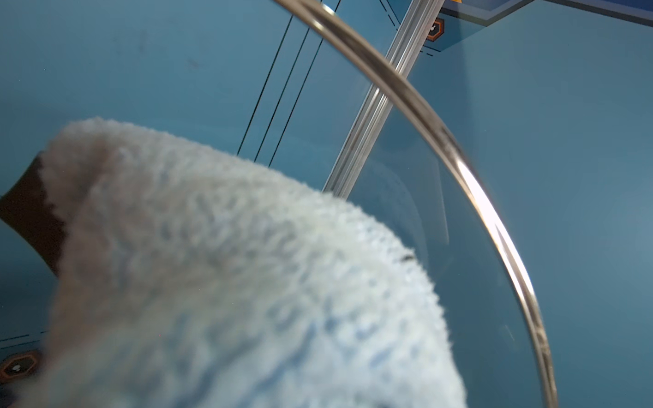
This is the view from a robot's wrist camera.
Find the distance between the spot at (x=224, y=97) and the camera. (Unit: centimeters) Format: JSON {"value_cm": 43.9}
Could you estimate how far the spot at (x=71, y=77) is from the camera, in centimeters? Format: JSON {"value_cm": 31.2}
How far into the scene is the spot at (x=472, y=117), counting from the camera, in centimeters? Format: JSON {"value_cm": 59.0}
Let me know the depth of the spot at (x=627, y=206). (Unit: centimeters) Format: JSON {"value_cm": 44.8}
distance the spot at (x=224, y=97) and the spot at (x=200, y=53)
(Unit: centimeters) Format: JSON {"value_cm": 5.9}
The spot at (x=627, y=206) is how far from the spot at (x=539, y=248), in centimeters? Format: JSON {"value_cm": 13.6}
